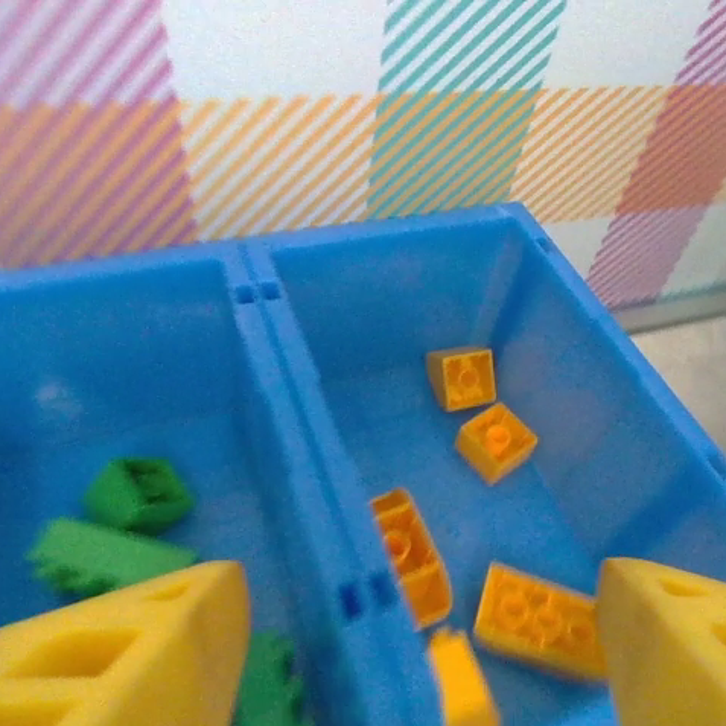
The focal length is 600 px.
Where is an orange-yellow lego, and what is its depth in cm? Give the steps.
Pixel: (419, 566)
Edges: (388, 492), (440, 620)
Span in pixels = √((440 - 388)² + (620 - 492)²) = 138 px
Actual span ≈ 6.2 cm
Depth = focal length · actual span / span in pixels = 600 · 6.2 / 138 = 27.0 cm
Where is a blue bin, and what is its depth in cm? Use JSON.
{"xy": [257, 364], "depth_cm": 22.9}
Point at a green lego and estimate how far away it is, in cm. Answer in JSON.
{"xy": [139, 493], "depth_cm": 27.8}
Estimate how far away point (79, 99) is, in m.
0.23
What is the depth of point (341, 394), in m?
0.36
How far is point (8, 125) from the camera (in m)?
0.23
